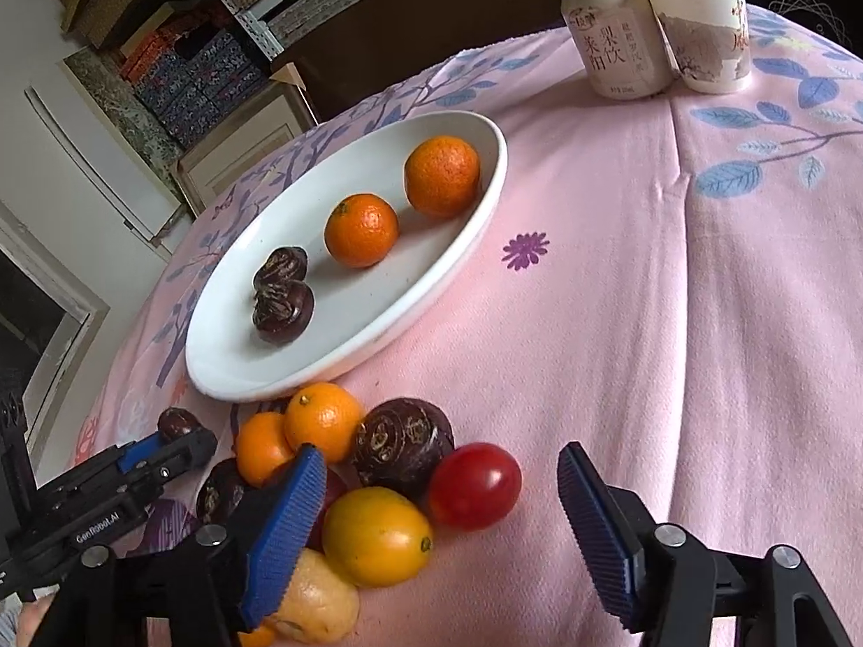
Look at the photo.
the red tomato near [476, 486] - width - 2.9 centimetres
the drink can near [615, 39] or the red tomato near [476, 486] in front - the red tomato
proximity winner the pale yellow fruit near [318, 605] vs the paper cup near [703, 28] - the pale yellow fruit
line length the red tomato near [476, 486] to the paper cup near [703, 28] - 27.6 centimetres
